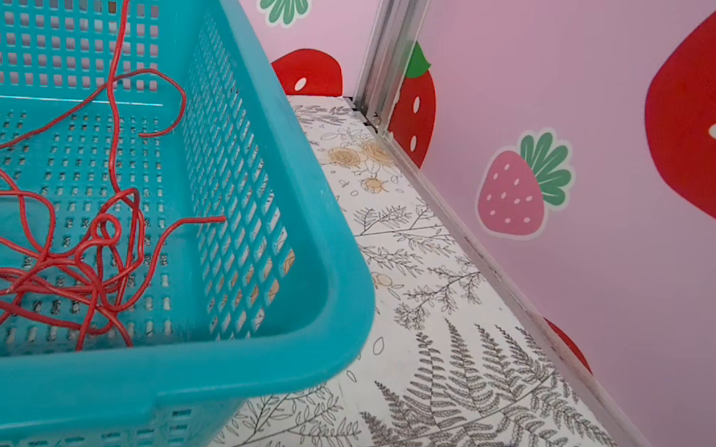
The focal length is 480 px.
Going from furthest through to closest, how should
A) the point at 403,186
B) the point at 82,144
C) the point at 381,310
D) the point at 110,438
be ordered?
the point at 403,186 > the point at 82,144 > the point at 381,310 > the point at 110,438

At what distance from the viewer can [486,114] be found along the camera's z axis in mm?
427

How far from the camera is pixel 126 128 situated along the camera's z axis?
1.123 ft

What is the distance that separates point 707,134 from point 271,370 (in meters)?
0.275

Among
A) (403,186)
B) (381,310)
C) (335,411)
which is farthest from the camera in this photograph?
(403,186)

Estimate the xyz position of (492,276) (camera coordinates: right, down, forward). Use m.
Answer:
(0.101, 0.039, 0.422)

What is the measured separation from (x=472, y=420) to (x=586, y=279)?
5.95 inches

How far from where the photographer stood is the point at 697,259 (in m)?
0.301

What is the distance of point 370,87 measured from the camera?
0.530 metres

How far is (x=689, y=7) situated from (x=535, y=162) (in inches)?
4.81

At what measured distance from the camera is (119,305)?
0.216 meters

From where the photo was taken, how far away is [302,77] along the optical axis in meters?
0.508

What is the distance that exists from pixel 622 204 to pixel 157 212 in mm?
283

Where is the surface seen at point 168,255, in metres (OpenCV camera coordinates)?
(-0.109, 0.017, 0.261)

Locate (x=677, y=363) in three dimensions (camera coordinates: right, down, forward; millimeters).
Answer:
(168, 71, 314)

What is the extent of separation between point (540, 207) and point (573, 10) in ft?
0.411

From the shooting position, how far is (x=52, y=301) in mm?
214

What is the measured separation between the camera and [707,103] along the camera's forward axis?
29.0cm

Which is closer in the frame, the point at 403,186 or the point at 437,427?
the point at 437,427

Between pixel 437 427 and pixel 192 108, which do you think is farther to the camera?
pixel 192 108

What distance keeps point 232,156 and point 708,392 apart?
273mm

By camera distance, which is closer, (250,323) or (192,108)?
(250,323)

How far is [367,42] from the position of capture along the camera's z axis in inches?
20.36
